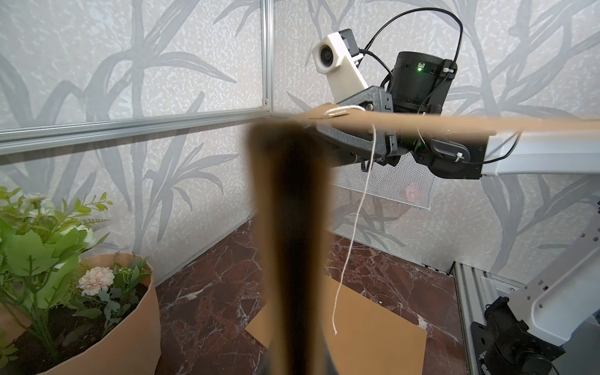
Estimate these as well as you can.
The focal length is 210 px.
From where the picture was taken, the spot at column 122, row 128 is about 42.8 centimetres away.
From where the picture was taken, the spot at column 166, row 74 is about 50.8 centimetres away.
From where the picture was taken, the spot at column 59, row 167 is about 38.5 centimetres away.
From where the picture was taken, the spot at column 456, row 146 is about 26.2 centimetres away.
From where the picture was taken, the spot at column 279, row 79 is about 79.2 centimetres away.
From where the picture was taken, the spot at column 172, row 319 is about 48.1 centimetres away.
